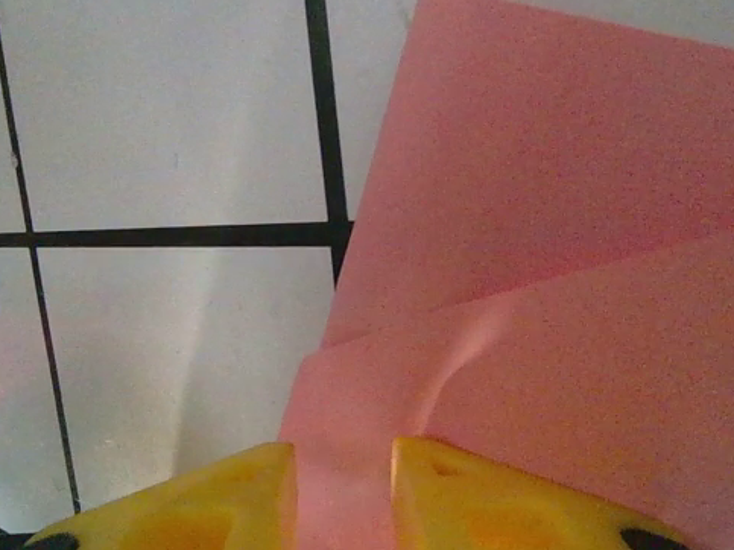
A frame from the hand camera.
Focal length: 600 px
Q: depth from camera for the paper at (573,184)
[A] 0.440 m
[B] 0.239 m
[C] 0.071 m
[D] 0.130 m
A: C
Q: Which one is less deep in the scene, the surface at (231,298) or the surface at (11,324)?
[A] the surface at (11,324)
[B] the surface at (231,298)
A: B
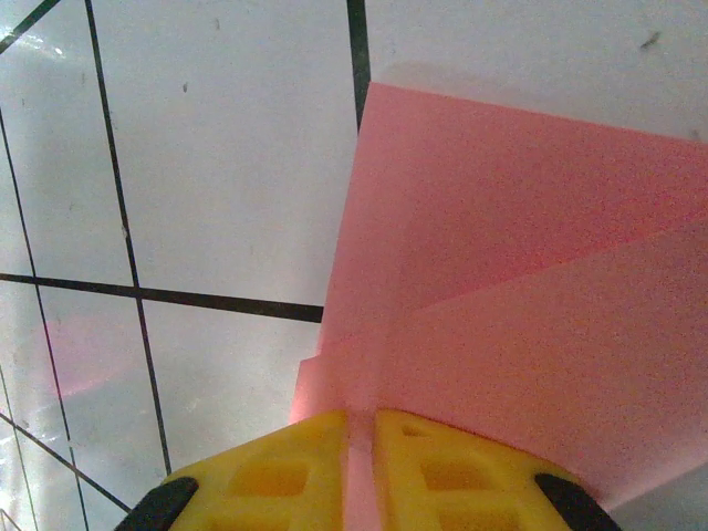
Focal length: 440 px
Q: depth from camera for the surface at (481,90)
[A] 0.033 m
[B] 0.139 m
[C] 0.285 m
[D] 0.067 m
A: D
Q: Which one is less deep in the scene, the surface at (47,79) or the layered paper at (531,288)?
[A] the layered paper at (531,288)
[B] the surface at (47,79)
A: A
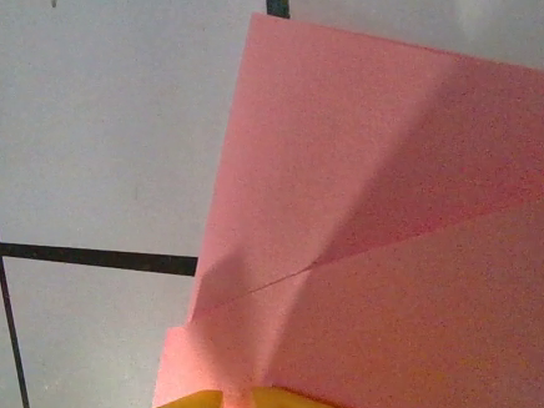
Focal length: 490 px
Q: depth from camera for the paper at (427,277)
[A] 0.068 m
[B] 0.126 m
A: A
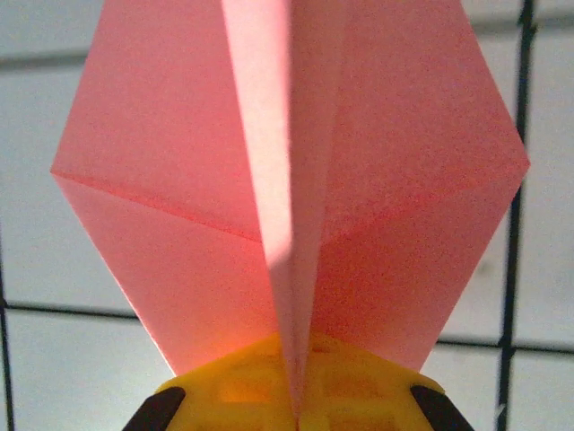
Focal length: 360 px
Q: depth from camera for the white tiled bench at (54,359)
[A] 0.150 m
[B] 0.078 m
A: A
